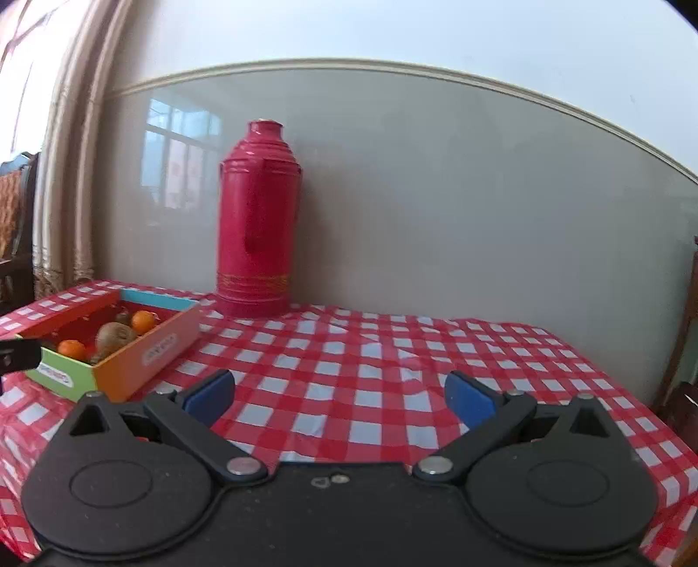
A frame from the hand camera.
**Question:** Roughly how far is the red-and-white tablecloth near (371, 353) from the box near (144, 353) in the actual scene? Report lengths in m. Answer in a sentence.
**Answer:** In the real scene, the red-and-white tablecloth near (371, 353) and the box near (144, 353) are separated by 0.304 m, point to point.

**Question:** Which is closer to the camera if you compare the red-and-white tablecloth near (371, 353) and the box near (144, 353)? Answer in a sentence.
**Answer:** Comparing the red-and-white tablecloth near (371, 353) with the box near (144, 353), the nearer to the camera is the box.

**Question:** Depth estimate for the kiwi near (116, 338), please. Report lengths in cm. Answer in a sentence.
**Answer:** The estimated depth of the kiwi near (116, 338) from the camera is 27.2 cm.

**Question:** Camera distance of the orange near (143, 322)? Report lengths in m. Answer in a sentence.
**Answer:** The camera is separated from the orange near (143, 322) by 0.410 m.

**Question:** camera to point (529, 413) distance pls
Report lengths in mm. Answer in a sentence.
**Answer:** Measured from the camera, point (529, 413) is 75 mm away.

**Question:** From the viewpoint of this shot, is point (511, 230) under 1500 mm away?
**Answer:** yes

